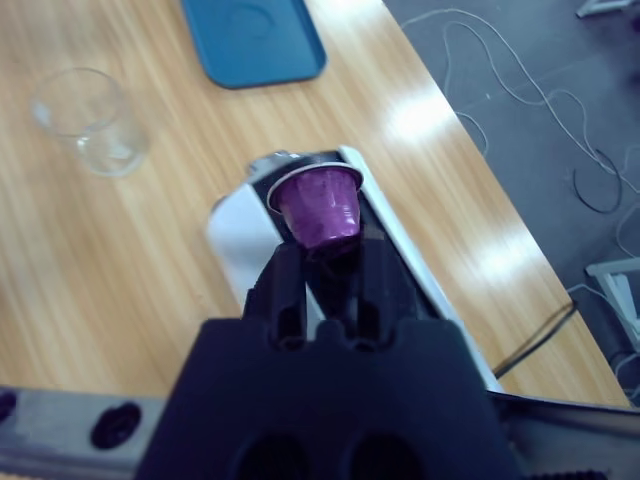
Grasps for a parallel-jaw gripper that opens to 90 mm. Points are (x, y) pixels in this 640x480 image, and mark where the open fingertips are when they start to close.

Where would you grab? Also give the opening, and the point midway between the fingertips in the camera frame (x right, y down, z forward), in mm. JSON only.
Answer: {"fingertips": [[28, 97], [67, 131]], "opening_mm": 60, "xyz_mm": [-291, -144, 298]}

